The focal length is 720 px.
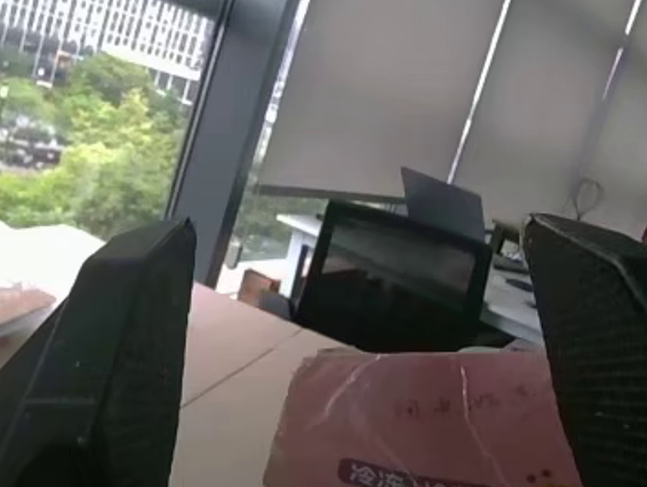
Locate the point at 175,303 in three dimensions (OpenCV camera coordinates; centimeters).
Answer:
(-1.8, 0.7, 9.0)

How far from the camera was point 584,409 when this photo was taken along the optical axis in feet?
0.282

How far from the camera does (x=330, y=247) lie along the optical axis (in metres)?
1.342

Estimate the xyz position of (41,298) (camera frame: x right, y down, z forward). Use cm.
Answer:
(-26.0, 5.1, 65.8)

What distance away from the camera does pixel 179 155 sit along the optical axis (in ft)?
5.035

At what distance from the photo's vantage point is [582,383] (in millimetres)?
86

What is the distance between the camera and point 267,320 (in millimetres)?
877

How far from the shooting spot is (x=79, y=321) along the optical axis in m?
0.071

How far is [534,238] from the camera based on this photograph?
106 millimetres

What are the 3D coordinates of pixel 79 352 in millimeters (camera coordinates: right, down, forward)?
(-23, 10, 67)

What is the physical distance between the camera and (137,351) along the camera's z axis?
72mm

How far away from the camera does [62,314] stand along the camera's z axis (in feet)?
0.236
